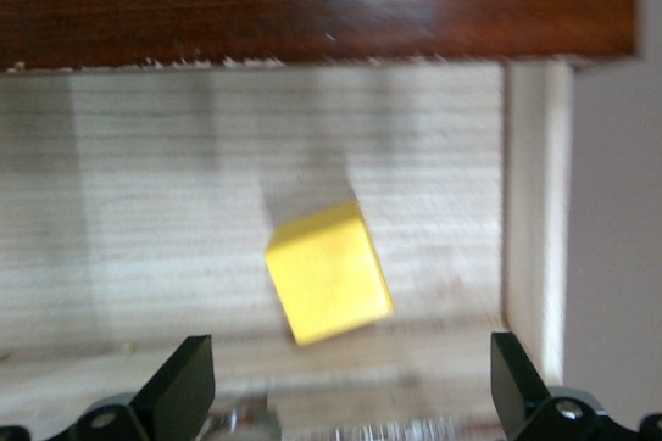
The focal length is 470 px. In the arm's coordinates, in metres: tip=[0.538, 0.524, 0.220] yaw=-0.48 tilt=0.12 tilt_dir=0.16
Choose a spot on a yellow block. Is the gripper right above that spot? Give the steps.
Yellow block: pixel (322, 260)
Spot straight below the gripper: (346, 280)
Offset right in the image ≈ -0.012 m
Offset up in the image ≈ 0.011 m
Image right, in the arm's axes = (cos(yaw), sin(yaw)) = (cos(-0.48), sin(-0.48)) = (0.887, -0.462)
Image up, in the arm's axes = (-sin(yaw), cos(yaw)) = (0.462, 0.887)
Move = offset right × image right + offset up × image up = -0.012 × (0.887, -0.462) + 0.011 × (0.462, 0.887) = (-0.006, 0.015) m
New position = tip + move = (0.538, 0.524) + (-0.006, 0.015) = (0.532, 0.539) m
Length of the move = √((-0.006)² + 0.015²) = 0.016 m
Lined up (within 0.02 m)? 0.016 < 0.02, so yes
